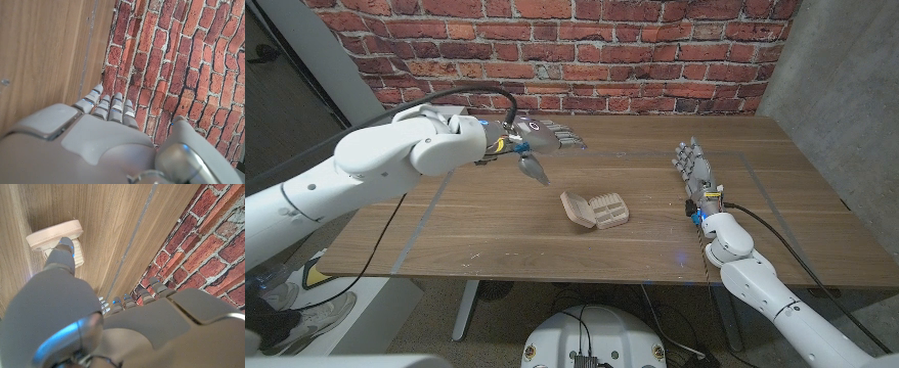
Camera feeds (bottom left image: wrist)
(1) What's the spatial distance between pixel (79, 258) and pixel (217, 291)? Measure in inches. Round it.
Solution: about 23 in
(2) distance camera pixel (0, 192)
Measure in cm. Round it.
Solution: about 19 cm
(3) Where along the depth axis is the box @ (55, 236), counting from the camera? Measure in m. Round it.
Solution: about 0.19 m
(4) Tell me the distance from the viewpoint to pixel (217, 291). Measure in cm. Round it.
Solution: about 52 cm
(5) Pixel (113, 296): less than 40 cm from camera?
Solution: no
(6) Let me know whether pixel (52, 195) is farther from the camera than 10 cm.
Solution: yes
